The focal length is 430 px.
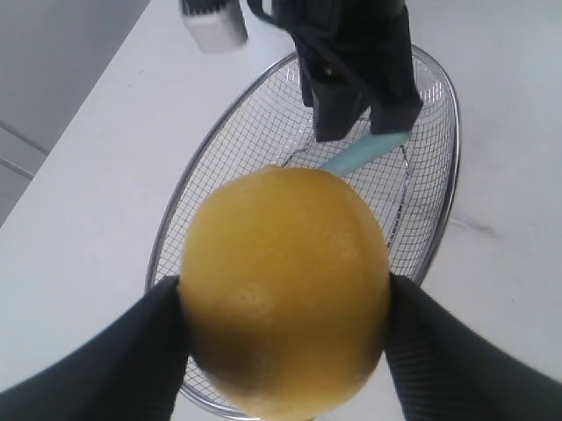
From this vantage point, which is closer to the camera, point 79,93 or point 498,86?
point 498,86

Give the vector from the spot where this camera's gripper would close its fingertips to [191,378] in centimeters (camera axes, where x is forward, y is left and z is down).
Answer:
(17.5, 6.1, 9.5)

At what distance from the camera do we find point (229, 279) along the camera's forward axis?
0.098 metres

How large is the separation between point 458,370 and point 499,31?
0.405 meters

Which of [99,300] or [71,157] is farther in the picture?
[71,157]

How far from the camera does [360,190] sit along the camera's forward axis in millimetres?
373

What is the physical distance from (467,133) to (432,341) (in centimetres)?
31.5

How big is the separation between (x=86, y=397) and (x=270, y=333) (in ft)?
0.131

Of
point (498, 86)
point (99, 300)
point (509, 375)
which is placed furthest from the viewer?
point (99, 300)

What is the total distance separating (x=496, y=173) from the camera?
1.110ft

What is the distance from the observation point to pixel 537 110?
348 mm

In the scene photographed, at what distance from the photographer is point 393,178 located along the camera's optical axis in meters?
0.363

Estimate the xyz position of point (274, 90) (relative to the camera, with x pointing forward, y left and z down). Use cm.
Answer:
(40.2, 0.5, -9.3)

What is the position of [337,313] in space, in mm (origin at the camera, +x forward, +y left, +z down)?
(96, -13, 27)

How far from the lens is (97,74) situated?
95.3 cm

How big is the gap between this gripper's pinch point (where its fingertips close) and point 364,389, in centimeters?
22.4

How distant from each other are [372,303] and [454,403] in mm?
29

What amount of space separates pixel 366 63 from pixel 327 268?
156 millimetres

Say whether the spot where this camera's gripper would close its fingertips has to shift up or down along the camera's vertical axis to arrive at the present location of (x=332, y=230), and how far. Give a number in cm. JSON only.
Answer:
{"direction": "up", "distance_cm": 2.3}

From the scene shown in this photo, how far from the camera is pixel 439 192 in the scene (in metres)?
0.337

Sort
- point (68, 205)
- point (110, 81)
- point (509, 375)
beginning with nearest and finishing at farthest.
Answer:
point (509, 375), point (68, 205), point (110, 81)

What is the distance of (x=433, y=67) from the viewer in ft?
1.067

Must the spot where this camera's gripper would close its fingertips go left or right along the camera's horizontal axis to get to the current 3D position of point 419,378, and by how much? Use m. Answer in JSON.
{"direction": "right", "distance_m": 0.028}

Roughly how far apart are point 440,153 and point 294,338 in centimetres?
26.4

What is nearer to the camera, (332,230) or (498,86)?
(332,230)

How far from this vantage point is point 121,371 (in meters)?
0.074

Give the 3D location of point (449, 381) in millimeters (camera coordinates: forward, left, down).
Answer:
(77, -30, 34)
